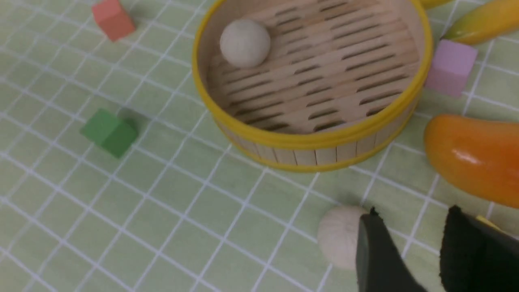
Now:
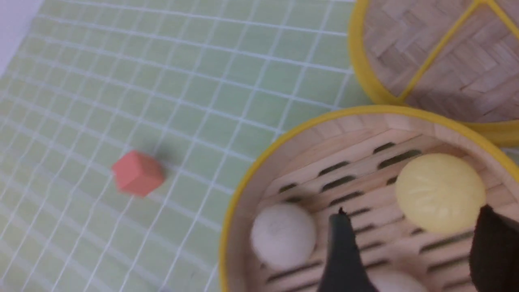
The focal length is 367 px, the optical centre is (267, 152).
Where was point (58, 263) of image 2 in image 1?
[14, 92]
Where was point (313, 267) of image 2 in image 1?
[260, 74]
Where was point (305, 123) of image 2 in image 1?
out of view
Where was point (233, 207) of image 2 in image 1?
[208, 16]
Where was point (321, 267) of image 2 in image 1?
[267, 72]
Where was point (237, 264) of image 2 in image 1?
[203, 65]
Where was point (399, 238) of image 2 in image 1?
[329, 51]
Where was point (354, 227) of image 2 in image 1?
[297, 46]
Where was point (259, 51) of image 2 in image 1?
out of view
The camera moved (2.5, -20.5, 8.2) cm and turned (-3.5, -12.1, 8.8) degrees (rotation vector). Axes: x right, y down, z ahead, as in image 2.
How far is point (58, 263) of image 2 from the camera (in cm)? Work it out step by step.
Match in image 1: (14, 92)
Lens distortion: small
Without the rotation = (14, 92) rotated by (3.5, 12.1, -8.8) degrees = (107, 107)
Parallax in y = 107 - 263 = -156 px
Pixels from centre = 107 - 152 = -45 px
Depth = (focal length * move down - pixels from centre * move ahead) / parallax = (367 * (-20.5) - (-45) * 8.2) / (-156) = (-7523.5 - (-369)) / (-156) = -7154.5 / (-156) = 45.9 cm
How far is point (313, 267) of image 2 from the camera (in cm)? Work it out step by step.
Match in image 1: (260, 74)
Lens distortion: small
Without the rotation = (260, 74) rotated by (3.5, 12.1, -8.8) degrees = (324, 45)
Parallax in y = 45 - 267 = -222 px
Pixels from centre = 45 - 152 = -107 px
Depth = (focal length * move down - pixels from centre * move ahead) / parallax = (367 * (-20.5) - (-107) * 8.2) / (-222) = (-7523.5 - (-877.4)) / (-222) = -6646.1 / (-222) = 29.9 cm
